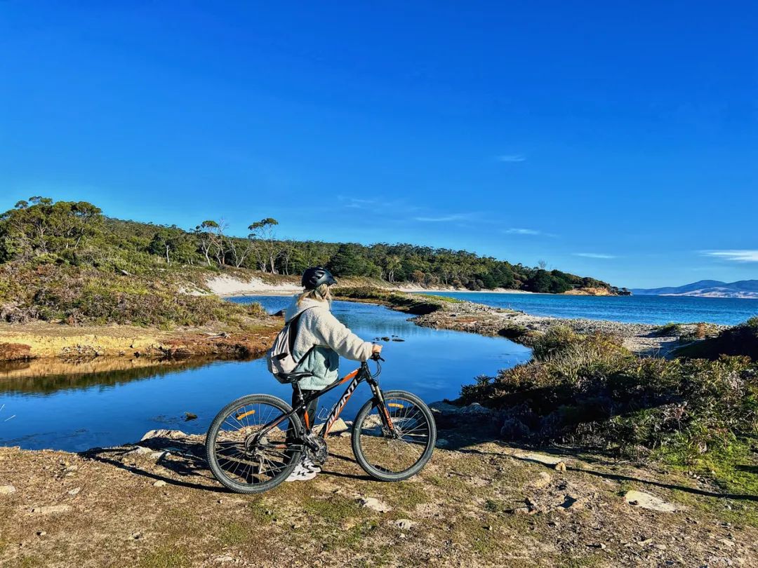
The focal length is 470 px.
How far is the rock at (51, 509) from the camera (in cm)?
396.1
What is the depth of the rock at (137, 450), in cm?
552.0
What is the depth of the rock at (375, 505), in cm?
435.2
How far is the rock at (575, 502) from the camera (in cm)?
462.5
